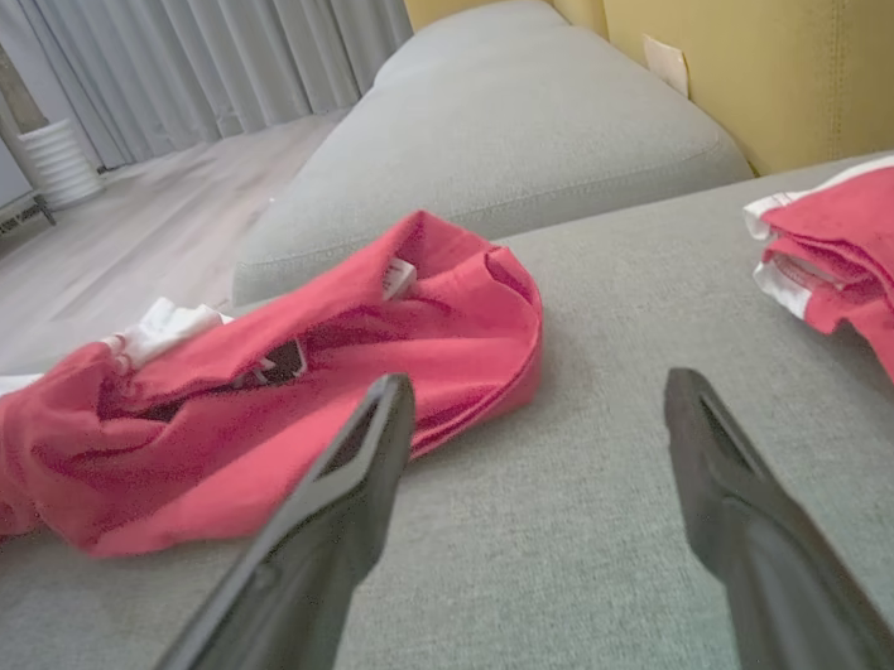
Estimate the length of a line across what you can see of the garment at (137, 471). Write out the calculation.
Actual size: about 7.8 cm
Edge pixels: (94, 343), (163, 547)
Size in pixels = sqrt((163 - 94)^2 + (547 - 343)^2) = 215 px
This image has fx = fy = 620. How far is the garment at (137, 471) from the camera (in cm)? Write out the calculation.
Distance from the camera = focal length * actual size / size in pixels = 620 * 7.8 / 215 = 22.5 cm
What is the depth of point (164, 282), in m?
1.671
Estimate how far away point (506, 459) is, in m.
0.220
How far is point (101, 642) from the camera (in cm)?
19.5
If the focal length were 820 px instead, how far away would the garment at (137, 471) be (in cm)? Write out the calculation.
Distance from the camera = focal length * actual size / size in pixels = 820 * 7.8 / 215 = 29.7 cm
